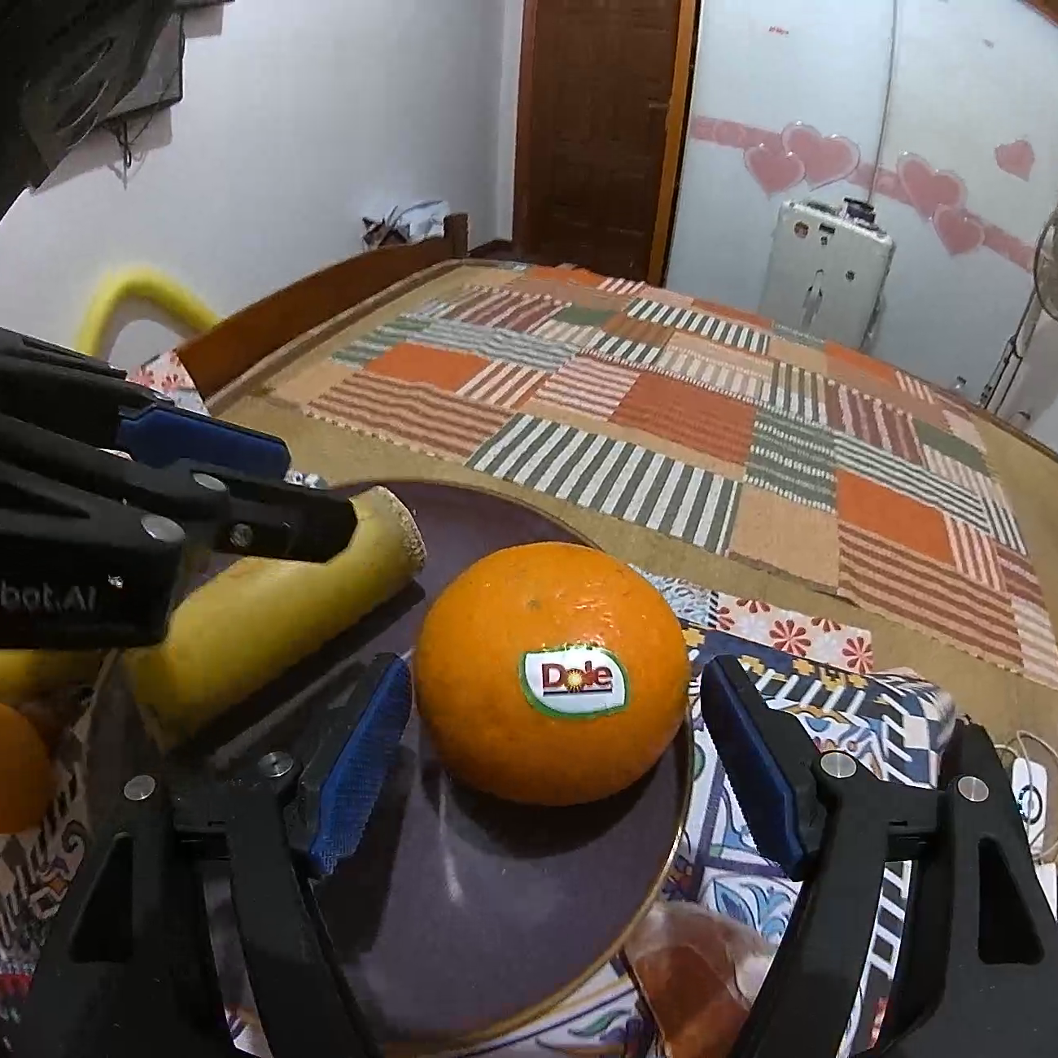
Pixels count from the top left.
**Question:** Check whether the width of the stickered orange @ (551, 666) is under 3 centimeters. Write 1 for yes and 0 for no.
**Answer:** 0

